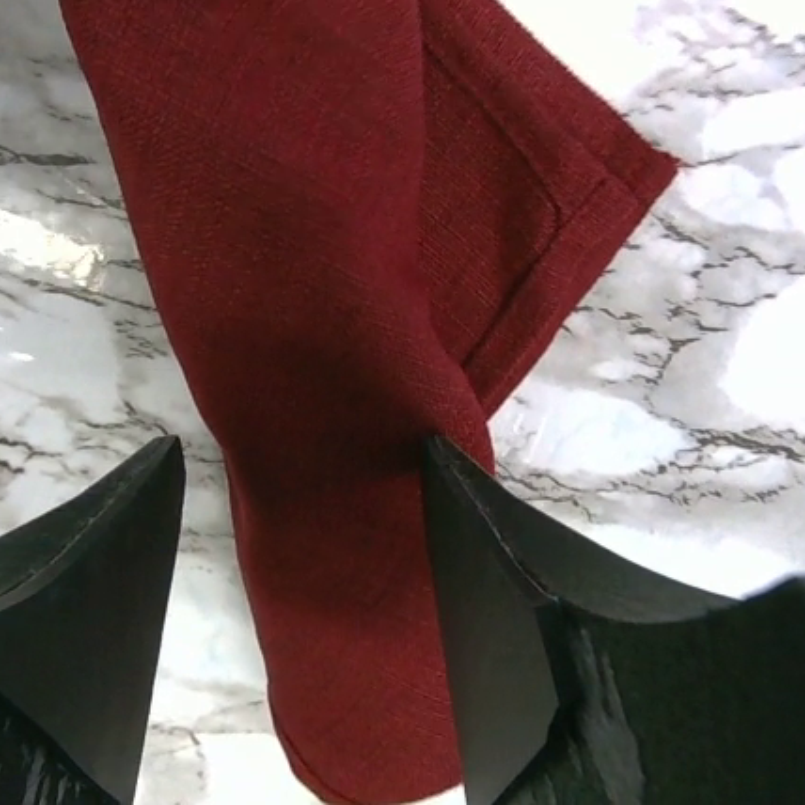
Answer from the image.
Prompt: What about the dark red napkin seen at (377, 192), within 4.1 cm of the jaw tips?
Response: No.

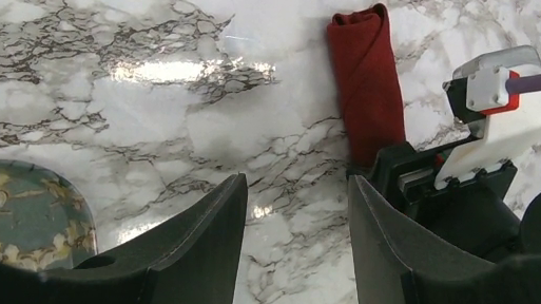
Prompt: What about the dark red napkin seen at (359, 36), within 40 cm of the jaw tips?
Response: Yes.

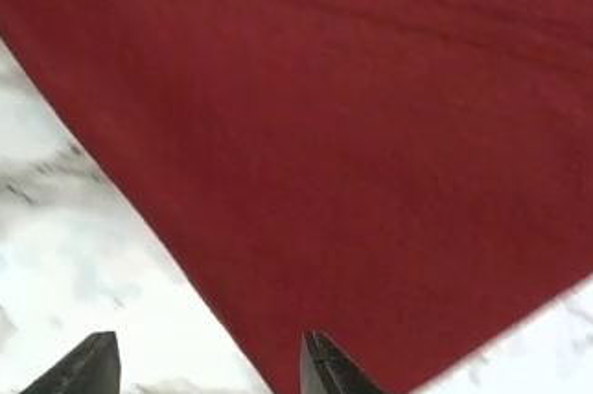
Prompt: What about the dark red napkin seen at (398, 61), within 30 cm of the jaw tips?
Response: Yes.

